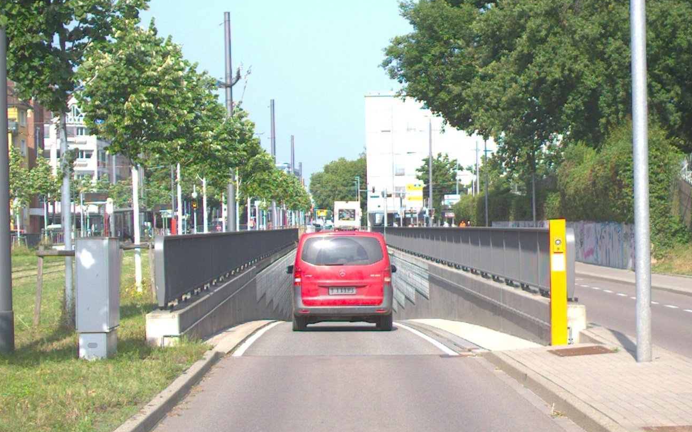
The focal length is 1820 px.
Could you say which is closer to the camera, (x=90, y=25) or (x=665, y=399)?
(x=665, y=399)

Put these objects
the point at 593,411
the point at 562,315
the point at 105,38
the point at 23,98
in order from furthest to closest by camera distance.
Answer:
the point at 105,38 → the point at 562,315 → the point at 23,98 → the point at 593,411

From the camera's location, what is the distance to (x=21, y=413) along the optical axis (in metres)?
14.3

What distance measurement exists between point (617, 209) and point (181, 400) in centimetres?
4886

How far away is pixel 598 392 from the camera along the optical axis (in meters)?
16.2

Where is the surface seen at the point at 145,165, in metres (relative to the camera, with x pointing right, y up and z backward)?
(-3.89, 0.97, -35.31)

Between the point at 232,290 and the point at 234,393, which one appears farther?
the point at 232,290

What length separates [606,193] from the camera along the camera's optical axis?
65.2 meters

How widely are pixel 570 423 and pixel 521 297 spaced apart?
15.2 meters

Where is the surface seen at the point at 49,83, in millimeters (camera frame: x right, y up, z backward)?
(-4067, 1807, -25047)

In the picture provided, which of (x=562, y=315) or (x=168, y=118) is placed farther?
(x=168, y=118)

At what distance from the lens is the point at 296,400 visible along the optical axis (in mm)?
16947

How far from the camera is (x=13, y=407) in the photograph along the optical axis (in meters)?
15.2

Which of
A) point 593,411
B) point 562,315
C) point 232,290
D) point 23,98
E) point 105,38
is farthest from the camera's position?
point 232,290

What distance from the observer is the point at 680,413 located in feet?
46.5

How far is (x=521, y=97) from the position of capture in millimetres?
79074

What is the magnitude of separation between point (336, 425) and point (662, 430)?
2936mm

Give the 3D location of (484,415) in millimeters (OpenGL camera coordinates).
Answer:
(1197, -1710, -15615)

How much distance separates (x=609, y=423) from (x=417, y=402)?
3.58 metres

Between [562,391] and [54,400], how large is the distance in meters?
4.64

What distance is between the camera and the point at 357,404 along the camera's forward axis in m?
16.6

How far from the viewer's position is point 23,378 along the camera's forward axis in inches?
712

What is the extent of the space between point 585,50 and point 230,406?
205 feet
